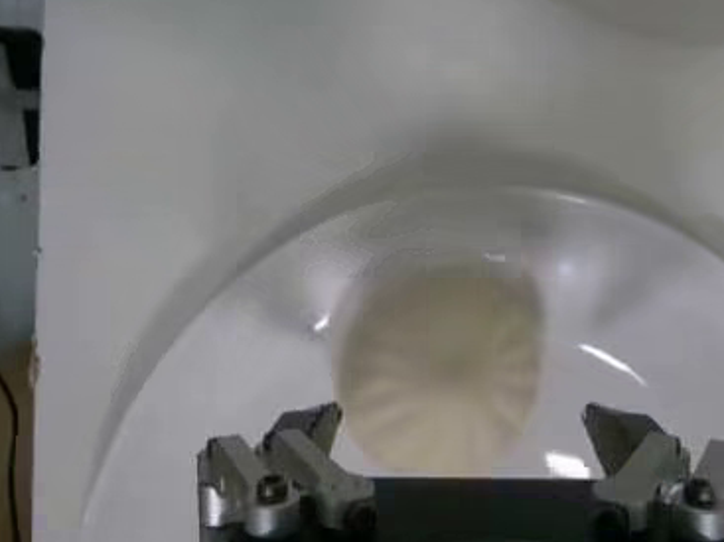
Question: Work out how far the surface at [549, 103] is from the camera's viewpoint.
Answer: 280 mm, roughly.

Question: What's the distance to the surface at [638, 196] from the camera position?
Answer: Approximately 275 mm.

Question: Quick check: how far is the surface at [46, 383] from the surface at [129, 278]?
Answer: About 55 mm, straight-line.

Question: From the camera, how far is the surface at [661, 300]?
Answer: It's 253 mm away.

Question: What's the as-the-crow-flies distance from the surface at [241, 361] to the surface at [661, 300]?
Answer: I get 172 mm.

